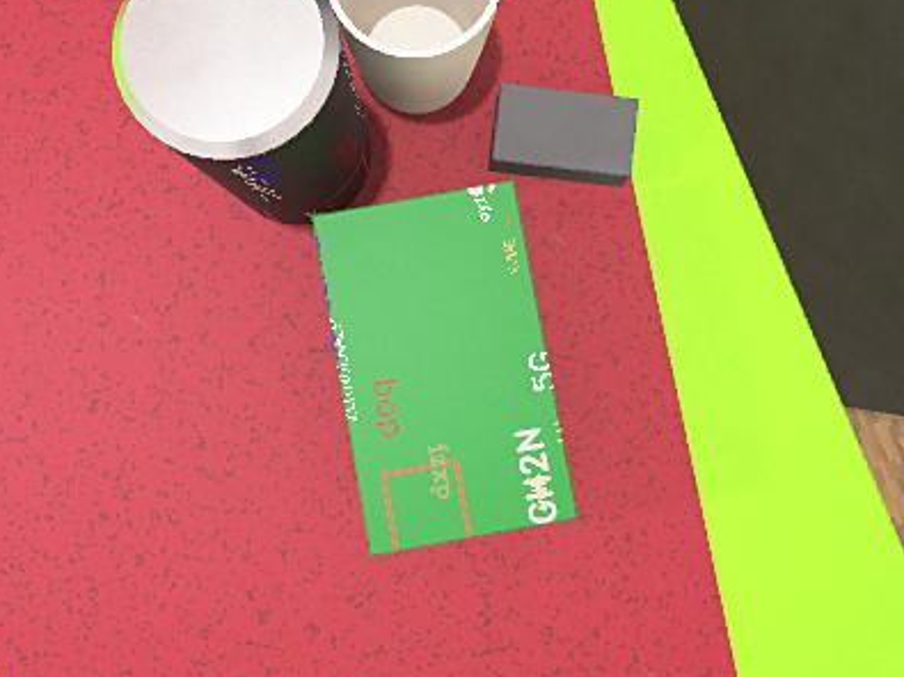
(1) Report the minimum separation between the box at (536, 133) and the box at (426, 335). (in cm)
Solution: 2.0
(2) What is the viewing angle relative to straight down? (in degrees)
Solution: 2
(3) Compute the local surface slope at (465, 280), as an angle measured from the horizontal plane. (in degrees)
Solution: 0
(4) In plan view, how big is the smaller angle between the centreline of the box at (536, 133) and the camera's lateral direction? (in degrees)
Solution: 7
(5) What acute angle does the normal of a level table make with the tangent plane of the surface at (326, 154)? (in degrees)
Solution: 0
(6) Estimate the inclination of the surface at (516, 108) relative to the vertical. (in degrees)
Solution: 90
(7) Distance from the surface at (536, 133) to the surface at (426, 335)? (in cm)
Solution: 11.1
